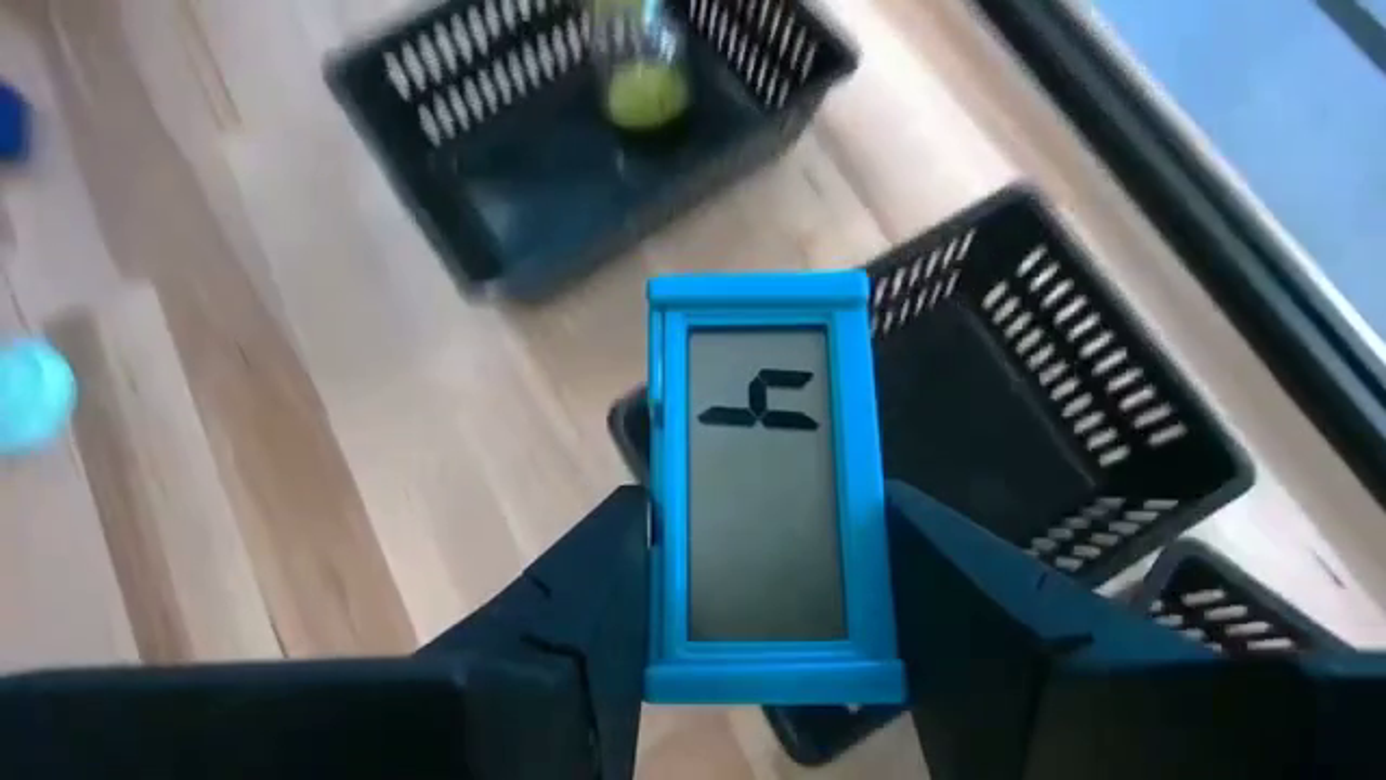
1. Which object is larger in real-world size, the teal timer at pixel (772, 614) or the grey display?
The teal timer.
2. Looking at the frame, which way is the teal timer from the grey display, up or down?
Down.
